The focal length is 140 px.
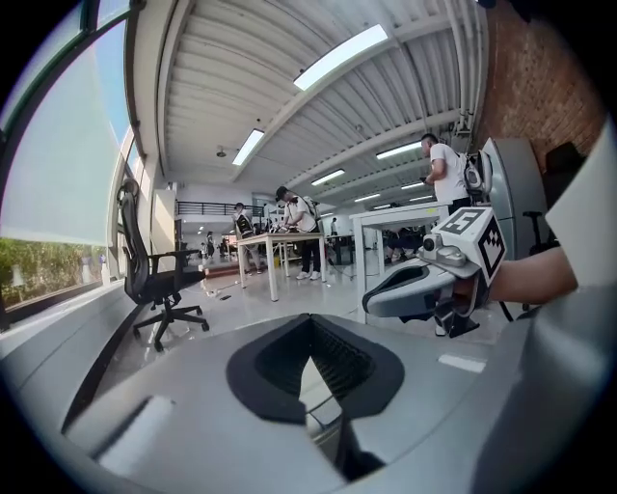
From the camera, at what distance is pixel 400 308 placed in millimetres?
124

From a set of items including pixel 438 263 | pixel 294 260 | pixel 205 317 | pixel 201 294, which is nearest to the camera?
pixel 438 263

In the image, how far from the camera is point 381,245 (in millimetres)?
1457

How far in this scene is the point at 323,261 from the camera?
2.21m

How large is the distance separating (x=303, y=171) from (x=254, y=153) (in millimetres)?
1793

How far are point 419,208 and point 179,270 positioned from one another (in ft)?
5.00

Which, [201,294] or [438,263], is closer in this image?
[438,263]

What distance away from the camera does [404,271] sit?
168 mm

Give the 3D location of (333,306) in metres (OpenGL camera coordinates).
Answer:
(0.246, -0.589, -1.313)

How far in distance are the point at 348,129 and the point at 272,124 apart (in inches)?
61.54

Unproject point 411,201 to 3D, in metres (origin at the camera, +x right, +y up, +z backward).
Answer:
(4.374, 1.838, -5.231)

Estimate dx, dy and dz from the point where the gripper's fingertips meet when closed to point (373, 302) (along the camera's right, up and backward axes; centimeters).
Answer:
(5.9, -0.5, -2.5)

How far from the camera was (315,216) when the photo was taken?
2573 millimetres

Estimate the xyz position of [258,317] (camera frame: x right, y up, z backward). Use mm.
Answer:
(-427, -647, -1169)

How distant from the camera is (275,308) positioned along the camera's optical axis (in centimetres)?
137.2

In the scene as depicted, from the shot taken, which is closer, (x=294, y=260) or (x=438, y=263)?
(x=438, y=263)

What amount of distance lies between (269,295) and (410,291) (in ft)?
6.10

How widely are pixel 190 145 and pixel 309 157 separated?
2850 mm

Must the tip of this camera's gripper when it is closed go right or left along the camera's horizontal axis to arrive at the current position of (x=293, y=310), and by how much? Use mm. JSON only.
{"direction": "left", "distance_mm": 138}

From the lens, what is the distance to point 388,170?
425.7 centimetres

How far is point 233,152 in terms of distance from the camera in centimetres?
286.8

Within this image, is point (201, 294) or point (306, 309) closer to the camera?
point (306, 309)

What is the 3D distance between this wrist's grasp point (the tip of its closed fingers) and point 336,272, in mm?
2770

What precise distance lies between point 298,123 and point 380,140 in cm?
184.1

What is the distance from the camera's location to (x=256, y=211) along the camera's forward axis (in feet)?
17.00

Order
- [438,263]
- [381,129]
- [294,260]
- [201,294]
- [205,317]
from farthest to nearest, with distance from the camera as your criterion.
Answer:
[294,260]
[381,129]
[201,294]
[205,317]
[438,263]

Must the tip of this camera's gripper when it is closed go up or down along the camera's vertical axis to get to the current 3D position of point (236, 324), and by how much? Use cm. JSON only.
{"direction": "down", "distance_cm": 61.4}
